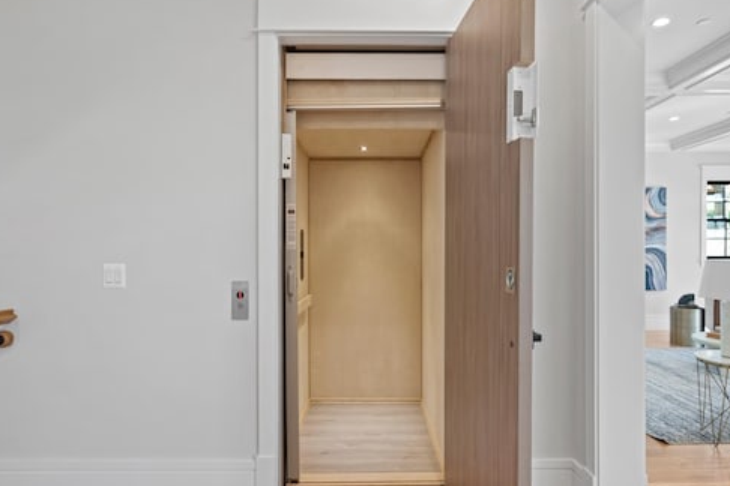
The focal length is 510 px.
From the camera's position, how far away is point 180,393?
2.27 m

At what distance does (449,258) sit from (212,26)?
148 cm

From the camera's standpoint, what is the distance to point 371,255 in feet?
14.3

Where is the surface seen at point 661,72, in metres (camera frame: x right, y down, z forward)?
(2.51, -1.44, 4.43)

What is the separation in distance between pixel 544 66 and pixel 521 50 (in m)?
0.82

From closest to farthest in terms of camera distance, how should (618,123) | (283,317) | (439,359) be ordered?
1. (618,123)
2. (283,317)
3. (439,359)

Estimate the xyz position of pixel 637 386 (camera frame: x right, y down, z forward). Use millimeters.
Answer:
(1117, 589, 2063)

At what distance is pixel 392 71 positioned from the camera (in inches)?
99.5

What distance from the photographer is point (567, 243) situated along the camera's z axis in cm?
226

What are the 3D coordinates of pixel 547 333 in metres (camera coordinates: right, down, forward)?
(0.81, 0.41, 2.25)

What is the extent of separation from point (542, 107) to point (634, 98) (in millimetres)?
361

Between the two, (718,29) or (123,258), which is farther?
(718,29)

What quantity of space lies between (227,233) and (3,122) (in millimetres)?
1096

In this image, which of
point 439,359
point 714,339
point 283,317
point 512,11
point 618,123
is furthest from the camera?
point 714,339

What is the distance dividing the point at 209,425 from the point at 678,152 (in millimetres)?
7566

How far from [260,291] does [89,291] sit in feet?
2.52

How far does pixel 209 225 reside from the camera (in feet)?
7.57

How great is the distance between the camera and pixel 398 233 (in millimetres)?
4363

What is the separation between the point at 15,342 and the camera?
2269 millimetres

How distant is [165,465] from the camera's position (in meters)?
2.25

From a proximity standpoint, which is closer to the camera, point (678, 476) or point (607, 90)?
point (607, 90)

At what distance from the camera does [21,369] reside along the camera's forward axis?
2.27 meters

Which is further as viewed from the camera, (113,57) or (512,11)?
(113,57)
